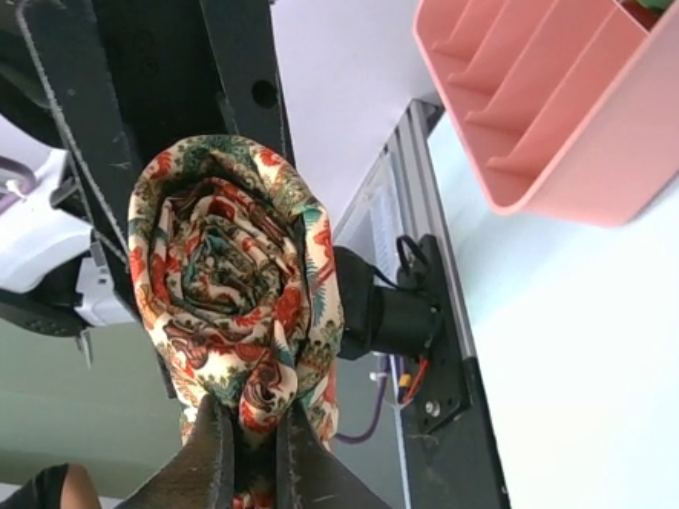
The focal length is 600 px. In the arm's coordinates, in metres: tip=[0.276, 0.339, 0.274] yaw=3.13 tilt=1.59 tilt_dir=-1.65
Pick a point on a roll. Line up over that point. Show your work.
Roll: pixel (232, 276)
Spot straight below the gripper: right of the picture
Offset right in the picture: about 0.022 m, ignoring height (the point only appears left of the landing spot because of the viewpoint)
Offset up in the picture: about 0.017 m
Picture right, in the arm's axes = (cos(yaw), sin(yaw)) = (cos(3.13), sin(3.13)) = (-1.000, 0.012)
Picture up, in the arm's axes = (-sin(yaw), cos(yaw)) = (-0.012, -1.000)
Move = offset right * picture right + offset up * picture up = 0.022 * (-1.000, 0.012) + 0.017 * (-0.012, -1.000) = (-0.022, -0.017) m
Goal = tip + move = (0.276, 0.339) + (-0.022, -0.017) = (0.254, 0.322) m
Length of the move = sqrt((-0.022)^2 + (-0.017)^2) = 0.028 m
Lined up before moving (within 0.02 m)? 0.028 >= 0.02, so no
